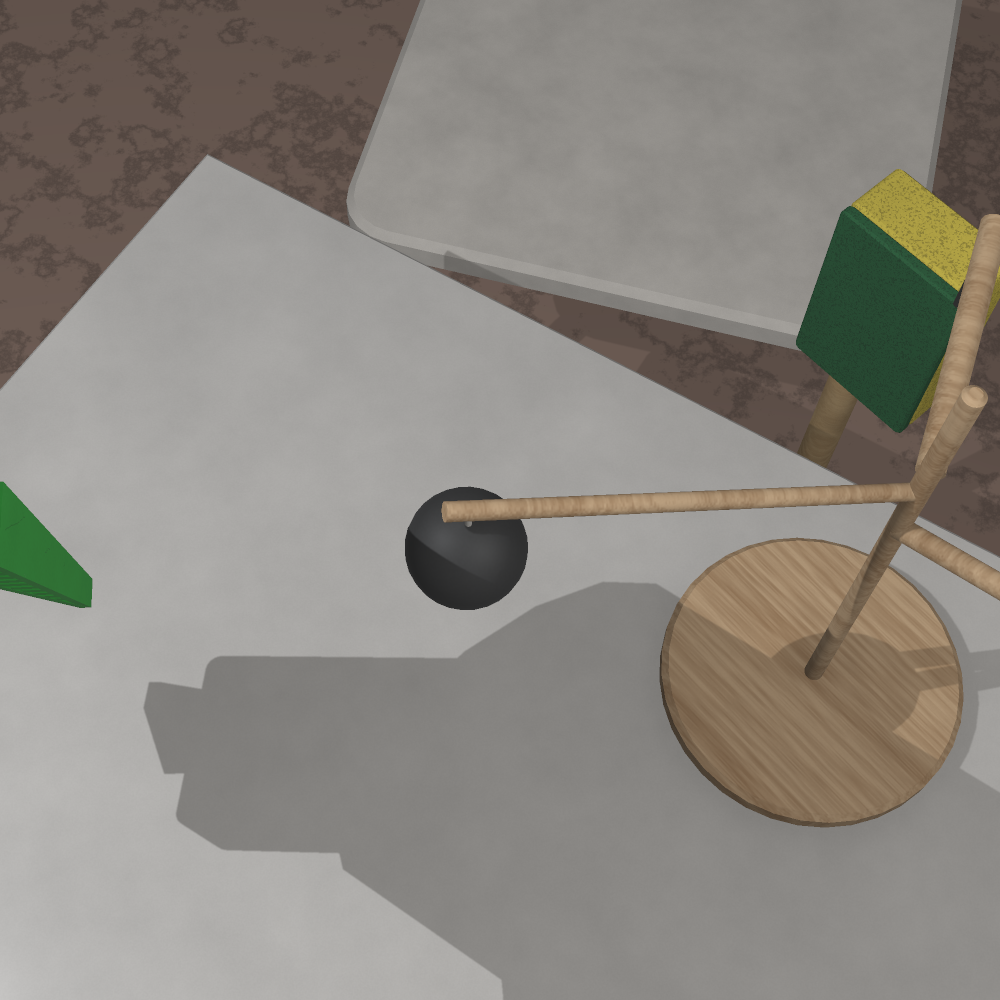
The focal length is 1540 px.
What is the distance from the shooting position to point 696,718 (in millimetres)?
711

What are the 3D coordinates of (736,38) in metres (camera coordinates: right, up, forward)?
(0.195, 0.380, 1.269)

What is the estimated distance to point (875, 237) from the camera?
25.27 inches

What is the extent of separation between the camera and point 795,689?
719 mm

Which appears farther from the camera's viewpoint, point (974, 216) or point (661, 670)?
point (974, 216)

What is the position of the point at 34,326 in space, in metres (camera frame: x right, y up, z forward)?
(-0.502, 0.187, 1.664)

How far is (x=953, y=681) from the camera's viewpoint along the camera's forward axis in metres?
0.723

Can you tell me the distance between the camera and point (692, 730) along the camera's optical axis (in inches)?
27.87

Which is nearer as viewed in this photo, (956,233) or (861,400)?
(956,233)

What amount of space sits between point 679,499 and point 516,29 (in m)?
0.835

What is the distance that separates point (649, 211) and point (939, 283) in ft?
1.880

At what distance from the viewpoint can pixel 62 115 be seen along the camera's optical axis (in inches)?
70.81

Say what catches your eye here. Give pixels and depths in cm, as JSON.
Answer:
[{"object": "sponge", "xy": [890, 297], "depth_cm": 65.8}]

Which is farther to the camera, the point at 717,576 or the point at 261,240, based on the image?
the point at 261,240

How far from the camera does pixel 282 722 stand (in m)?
0.718

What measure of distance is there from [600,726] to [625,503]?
22.7 cm

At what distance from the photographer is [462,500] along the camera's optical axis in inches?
20.52

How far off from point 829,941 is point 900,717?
108 millimetres
